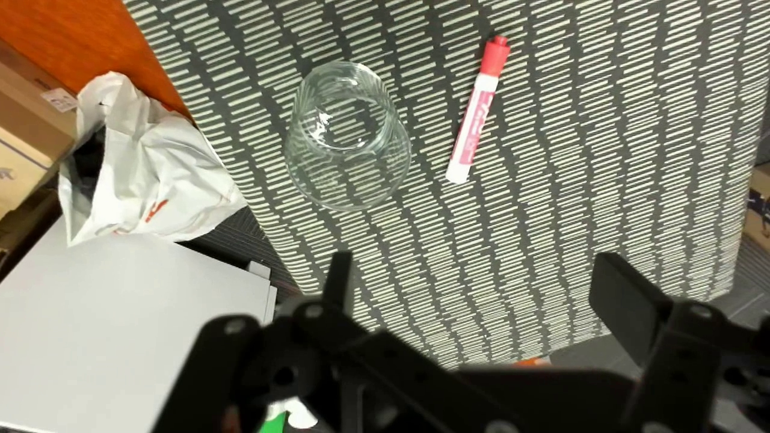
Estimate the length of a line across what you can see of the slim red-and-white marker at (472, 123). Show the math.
Physical span ≈ 12.0 cm
Edges: (453, 182), (501, 37)
Span in the image = √((501 - 453)² + (182 - 37)²) = 153 px
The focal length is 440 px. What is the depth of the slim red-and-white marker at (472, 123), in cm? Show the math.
Depth = focal length × physical span / span in the image = 440 × 12.0 / 153 = 34.5 cm
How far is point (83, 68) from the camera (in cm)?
83.0
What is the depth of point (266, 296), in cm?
103.4
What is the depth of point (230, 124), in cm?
35.0
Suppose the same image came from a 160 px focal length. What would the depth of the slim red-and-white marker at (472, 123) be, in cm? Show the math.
Depth = focal length × physical span / span in the image = 160 × 12.0 / 153 = 12.5 cm
